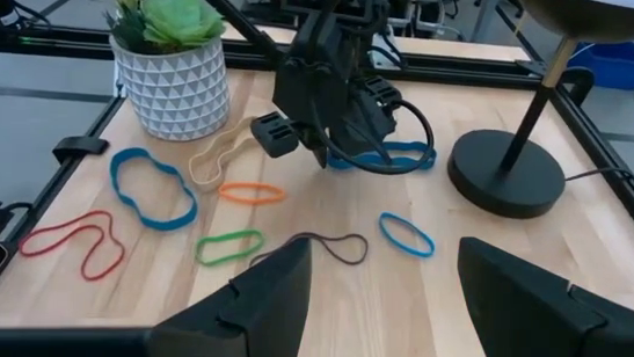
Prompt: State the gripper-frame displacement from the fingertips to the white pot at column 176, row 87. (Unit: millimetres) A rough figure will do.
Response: 220 left; 10 up; 375 forward

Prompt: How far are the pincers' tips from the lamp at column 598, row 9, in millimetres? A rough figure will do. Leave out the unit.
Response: 315

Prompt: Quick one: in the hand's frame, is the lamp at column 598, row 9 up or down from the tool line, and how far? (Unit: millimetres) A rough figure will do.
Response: 85 up

